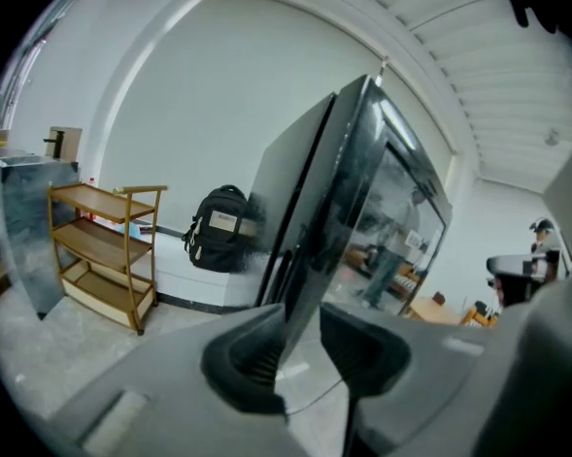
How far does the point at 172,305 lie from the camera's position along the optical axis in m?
0.81

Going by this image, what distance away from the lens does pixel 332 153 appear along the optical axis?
101 millimetres

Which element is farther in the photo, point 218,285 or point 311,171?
point 218,285

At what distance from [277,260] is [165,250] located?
990 mm

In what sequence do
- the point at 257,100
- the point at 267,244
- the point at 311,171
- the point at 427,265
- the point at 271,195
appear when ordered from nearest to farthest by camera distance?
1. the point at 311,171
2. the point at 267,244
3. the point at 271,195
4. the point at 427,265
5. the point at 257,100

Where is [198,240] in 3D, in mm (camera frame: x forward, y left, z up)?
(712, 458, -59)

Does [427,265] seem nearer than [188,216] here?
Yes

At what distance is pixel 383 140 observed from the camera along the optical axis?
9.6cm

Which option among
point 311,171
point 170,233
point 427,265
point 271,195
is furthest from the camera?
point 170,233

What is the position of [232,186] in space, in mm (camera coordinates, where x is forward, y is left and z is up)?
(835, 317, 248)

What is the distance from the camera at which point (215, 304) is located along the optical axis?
884mm

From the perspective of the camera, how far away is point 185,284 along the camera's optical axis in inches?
31.35

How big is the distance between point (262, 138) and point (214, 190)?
436 millimetres

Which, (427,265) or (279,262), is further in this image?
(427,265)

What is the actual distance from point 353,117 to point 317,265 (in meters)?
0.12

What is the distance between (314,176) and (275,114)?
0.97 meters

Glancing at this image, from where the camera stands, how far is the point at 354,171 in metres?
0.10

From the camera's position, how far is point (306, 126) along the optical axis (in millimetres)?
145

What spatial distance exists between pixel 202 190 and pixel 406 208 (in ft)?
3.27

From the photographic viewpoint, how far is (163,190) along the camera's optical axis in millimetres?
633

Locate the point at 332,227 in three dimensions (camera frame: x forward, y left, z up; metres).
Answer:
(0.105, -0.034, 0.001)

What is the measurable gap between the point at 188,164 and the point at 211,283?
2.444 ft

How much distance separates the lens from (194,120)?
2.292 ft
